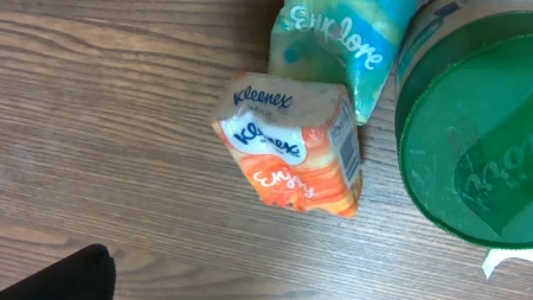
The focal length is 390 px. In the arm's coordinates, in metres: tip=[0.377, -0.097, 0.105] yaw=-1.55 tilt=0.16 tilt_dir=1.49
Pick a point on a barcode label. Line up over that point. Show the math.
Barcode label: pixel (344, 135)
Spot straight below the gripper: (346, 143)
Error right in the picture ≈ -0.001 m
Error up in the picture ≈ 0.002 m
Picture right, in the arm's axes = (cos(yaw), sin(yaw)) = (cos(-1.55), sin(-1.55)) = (0.021, -1.000)
Picture up, in the arm's axes = (-sin(yaw), cos(yaw)) = (1.000, 0.021)
Move = error right × picture right + error up × picture up = -0.001 × (0.021, -1.000) + 0.002 × (1.000, 0.021) = (0.002, 0.001) m
Target = tip + move = (0.377, -0.097) + (0.002, 0.001) = (0.379, -0.096) m
Length of the move = √(0.002² + 0.001²) = 0.002 m
Lined up to begin with (within 0.02 m)? 0.002 < 0.02, so yes
